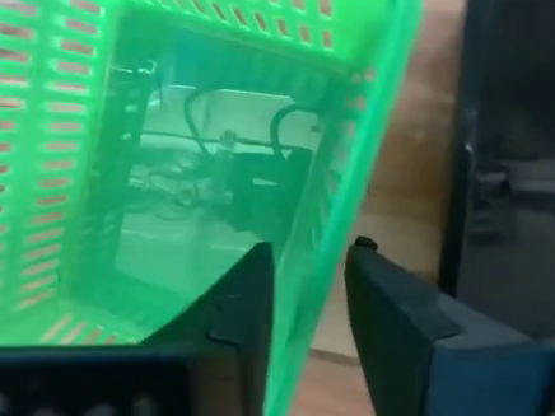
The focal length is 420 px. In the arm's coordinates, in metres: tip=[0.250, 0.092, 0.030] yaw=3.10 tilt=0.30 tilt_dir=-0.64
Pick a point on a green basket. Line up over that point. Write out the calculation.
Green basket: pixel (161, 90)
Going straight down, the gripper lands at: (312, 258)
Error right in the image ≈ -0.063 m
Error up in the image ≈ 0.044 m
Image right, in the arm's axes = (cos(yaw), sin(yaw)) = (cos(3.10), sin(3.10)) = (-0.999, 0.042)
Image up, in the arm's axes = (-sin(yaw), cos(yaw)) = (-0.042, -0.999)
Move = error right × image right + error up × image up = -0.063 × (-0.999, 0.042) + 0.044 × (-0.042, -0.999) = (0.061, -0.047) m
Target = tip + move = (0.250, 0.092) + (0.061, -0.047) = (0.311, 0.045) m
Distance to move = √(0.061² + (-0.047)²) = 0.077 m
Lined up already (within 0.02 m)? 0.077 ≥ 0.02, so no
